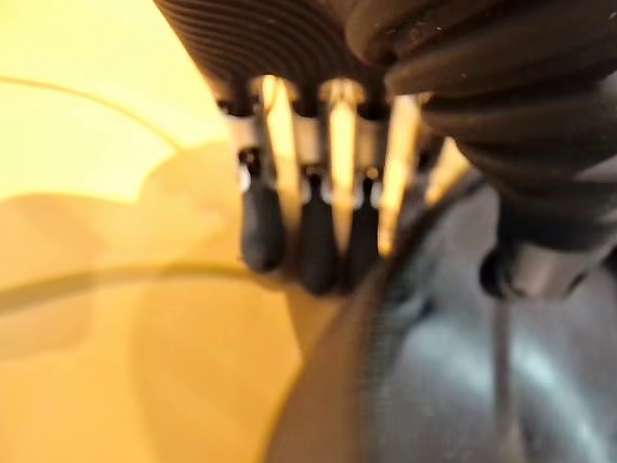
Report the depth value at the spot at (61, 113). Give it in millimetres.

123 mm

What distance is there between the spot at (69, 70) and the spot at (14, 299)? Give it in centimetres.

8.7 cm

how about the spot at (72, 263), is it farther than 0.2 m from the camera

nope

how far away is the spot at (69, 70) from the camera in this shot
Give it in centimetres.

12.8 cm

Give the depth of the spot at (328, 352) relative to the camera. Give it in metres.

0.063 m

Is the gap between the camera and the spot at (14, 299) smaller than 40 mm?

nope

